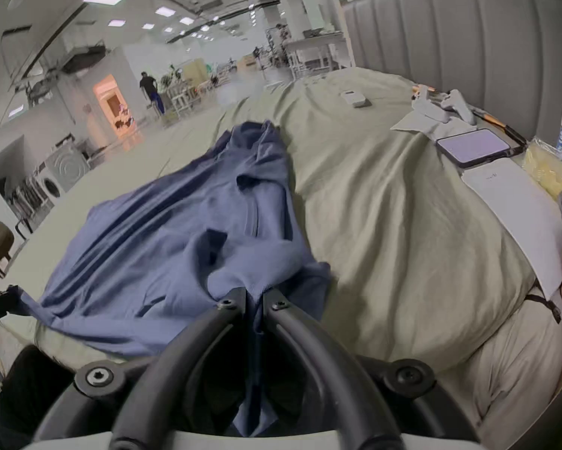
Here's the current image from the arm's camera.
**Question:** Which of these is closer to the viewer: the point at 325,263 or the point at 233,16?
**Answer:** The point at 325,263.

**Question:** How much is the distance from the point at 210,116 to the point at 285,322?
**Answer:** Approximately 963 mm.

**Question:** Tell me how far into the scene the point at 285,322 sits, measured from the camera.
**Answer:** Approximately 81 mm.

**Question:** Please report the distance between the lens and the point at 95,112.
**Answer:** Approximately 4565 mm.

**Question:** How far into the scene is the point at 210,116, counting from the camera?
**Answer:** Approximately 827 mm.

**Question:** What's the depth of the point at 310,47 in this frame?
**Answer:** Approximately 2463 mm.

